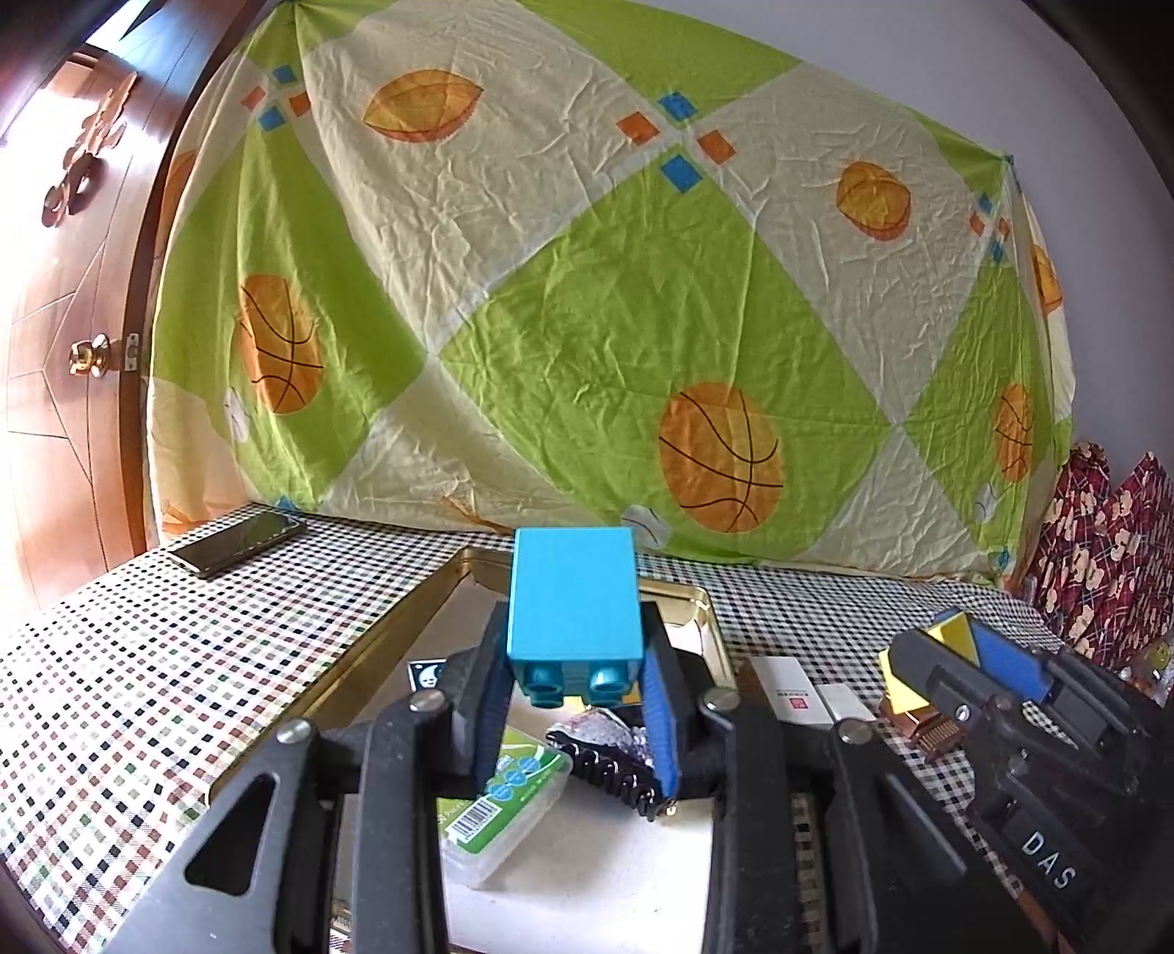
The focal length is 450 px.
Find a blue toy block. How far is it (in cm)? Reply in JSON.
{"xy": [572, 630], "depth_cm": 10.0}
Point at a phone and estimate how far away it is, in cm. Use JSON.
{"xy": [226, 548], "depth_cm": 34.5}
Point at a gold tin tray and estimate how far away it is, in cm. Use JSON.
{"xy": [336, 697], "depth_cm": 18.5}
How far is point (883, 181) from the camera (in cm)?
36.9
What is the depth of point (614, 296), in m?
0.408
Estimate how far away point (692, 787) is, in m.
0.065
